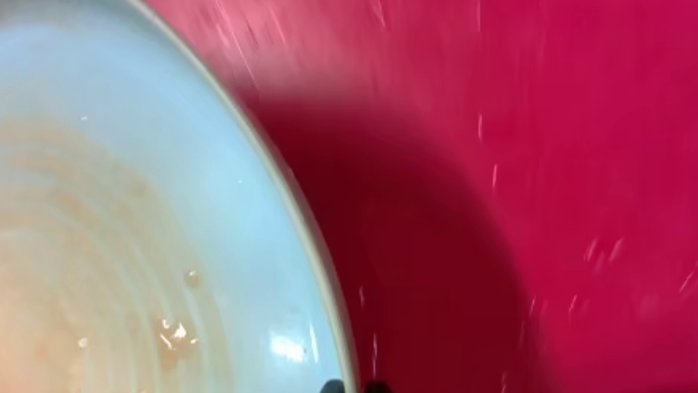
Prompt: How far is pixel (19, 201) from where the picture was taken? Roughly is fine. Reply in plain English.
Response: From the lens, pixel (19, 201) is about 12 cm away.

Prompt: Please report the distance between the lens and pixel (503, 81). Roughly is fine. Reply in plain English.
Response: Looking through the camera, pixel (503, 81) is about 12 cm away.

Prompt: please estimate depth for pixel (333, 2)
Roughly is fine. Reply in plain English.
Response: The photo places pixel (333, 2) at a depth of 13 cm.

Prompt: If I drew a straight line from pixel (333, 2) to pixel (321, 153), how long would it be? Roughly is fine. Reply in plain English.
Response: The estimated distance from pixel (321, 153) to pixel (333, 2) is 4 cm.

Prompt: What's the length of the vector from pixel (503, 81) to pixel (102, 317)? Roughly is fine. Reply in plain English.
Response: The vector from pixel (503, 81) to pixel (102, 317) has a length of 11 cm.

